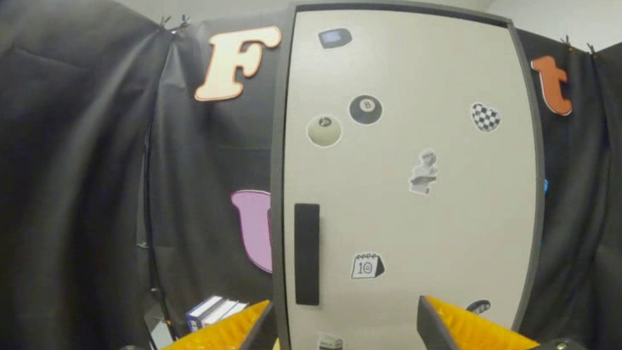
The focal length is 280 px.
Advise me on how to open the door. Grip the dark vertical handle on the left side firmly and pull gently, easing off if it resists.
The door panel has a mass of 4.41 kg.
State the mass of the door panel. The door panel has a mass of 4.41 kg.
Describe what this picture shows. A pale door with a dark frame, a black handle and several stickers stands in front of black curtains decorated with colourful letters, with orange gripper fingers at the bottom edge.
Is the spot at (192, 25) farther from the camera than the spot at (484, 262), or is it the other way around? The spot at (192, 25), it's more distant.
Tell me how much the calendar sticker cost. I can't tell what the calendar sticker cost from a photo.
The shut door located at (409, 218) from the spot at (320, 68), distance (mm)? I'd say 251 millimeters.
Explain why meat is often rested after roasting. Resting lets the juices settle back through the meat, so less is lost when it is carved.
